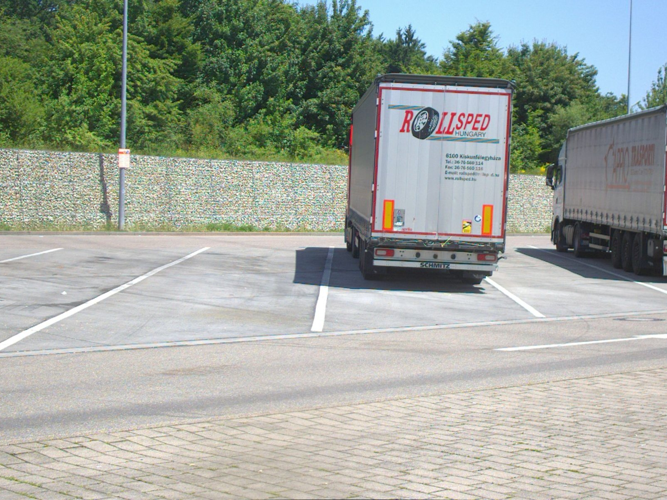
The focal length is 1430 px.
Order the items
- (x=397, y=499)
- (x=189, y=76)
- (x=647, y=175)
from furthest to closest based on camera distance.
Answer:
1. (x=189, y=76)
2. (x=647, y=175)
3. (x=397, y=499)

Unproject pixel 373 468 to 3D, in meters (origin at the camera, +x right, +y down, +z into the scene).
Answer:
(0.22, 1.20, 7.91)

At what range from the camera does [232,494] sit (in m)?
7.16

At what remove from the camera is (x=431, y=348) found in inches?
651

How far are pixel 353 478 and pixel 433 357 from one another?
7.79m

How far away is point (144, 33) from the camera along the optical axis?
52.1 m

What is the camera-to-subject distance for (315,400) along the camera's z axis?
11.4 meters

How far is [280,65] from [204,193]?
345 inches

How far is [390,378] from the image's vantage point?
43.2 feet

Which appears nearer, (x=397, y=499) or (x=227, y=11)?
(x=397, y=499)

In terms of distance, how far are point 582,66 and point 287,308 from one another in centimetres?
5331

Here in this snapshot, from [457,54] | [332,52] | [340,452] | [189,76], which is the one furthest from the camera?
[457,54]

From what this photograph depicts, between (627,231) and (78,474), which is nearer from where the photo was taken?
(78,474)

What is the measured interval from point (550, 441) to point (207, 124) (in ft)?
151

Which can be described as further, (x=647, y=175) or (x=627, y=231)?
(x=627, y=231)

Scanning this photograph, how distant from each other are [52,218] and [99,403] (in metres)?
36.1

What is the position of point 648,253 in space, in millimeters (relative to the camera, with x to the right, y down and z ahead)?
(7749, 80, 35124)

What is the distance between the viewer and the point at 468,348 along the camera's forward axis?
16.5m

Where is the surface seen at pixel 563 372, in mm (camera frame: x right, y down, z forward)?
(2216, 1174, 13757)

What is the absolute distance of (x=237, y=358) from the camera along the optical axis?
15151 millimetres

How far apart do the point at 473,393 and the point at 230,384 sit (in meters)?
2.57

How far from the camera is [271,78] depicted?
190ft

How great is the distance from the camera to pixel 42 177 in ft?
153
